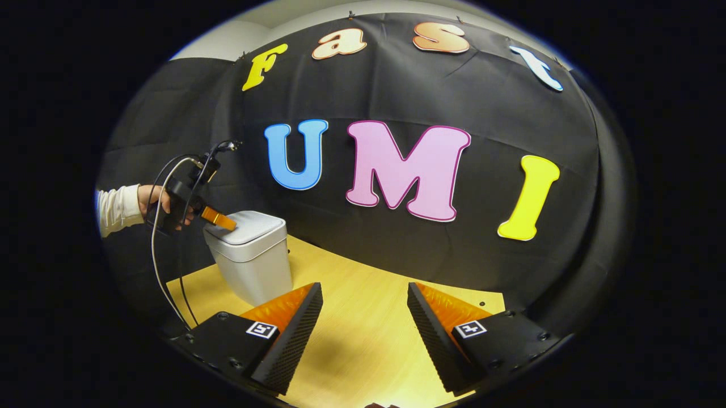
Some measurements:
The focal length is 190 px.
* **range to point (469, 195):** 46 centimeters.
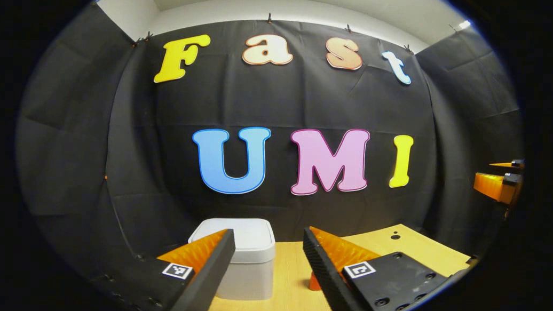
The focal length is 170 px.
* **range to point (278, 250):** 69 centimeters.
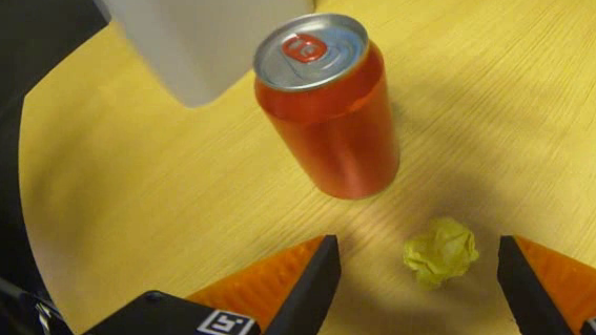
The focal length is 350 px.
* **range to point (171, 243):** 26 centimeters.
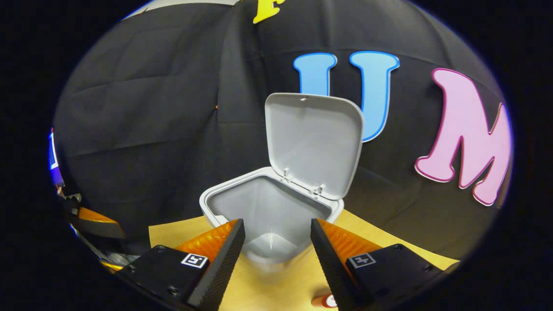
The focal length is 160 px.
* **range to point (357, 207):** 52 centimeters.
